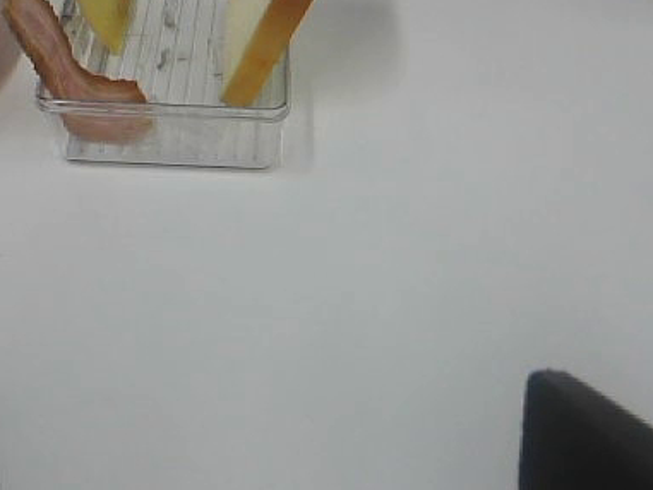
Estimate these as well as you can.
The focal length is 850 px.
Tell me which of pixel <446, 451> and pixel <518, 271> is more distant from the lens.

pixel <518, 271>

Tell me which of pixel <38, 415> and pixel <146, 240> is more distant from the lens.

pixel <146, 240>

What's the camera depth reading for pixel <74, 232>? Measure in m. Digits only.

0.438

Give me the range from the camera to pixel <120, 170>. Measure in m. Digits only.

0.467

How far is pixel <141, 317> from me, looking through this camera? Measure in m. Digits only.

0.408

